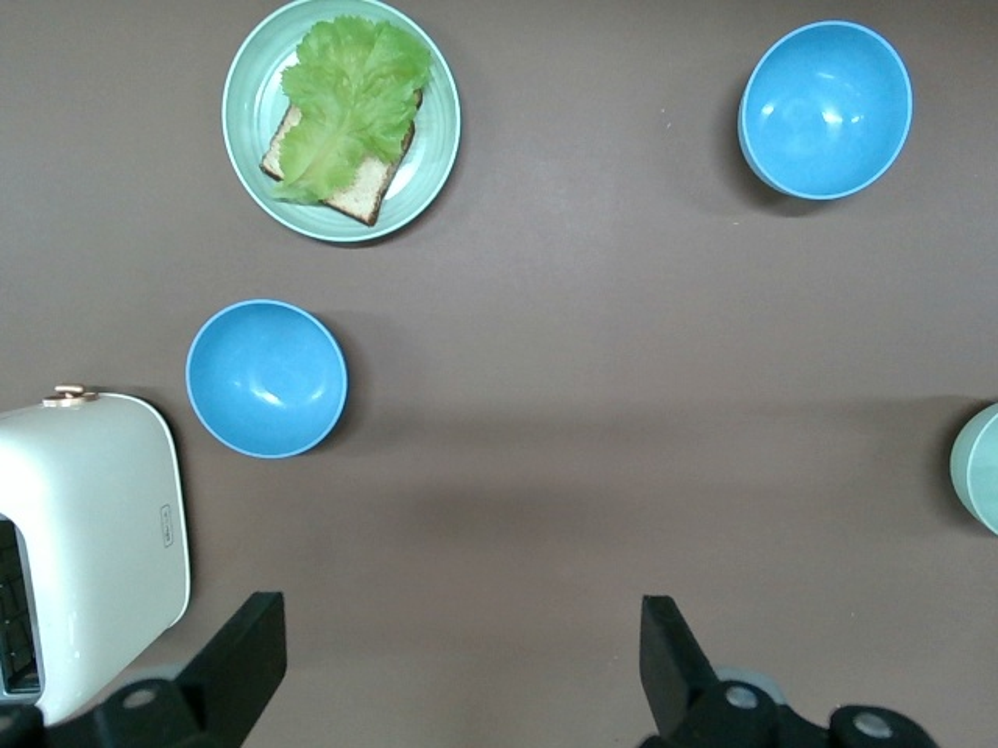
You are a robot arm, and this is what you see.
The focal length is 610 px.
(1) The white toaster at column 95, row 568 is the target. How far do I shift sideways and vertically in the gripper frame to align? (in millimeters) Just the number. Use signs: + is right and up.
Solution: -293, -101
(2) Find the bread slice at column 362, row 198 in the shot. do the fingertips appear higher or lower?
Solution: lower
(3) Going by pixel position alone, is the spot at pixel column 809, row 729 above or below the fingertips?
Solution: below
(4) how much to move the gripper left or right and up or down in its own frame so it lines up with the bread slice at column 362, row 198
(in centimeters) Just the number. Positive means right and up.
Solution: -11.1, 18.6
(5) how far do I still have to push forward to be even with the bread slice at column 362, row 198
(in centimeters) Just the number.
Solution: 36.6
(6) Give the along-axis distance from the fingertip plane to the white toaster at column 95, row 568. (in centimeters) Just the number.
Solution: 27.2
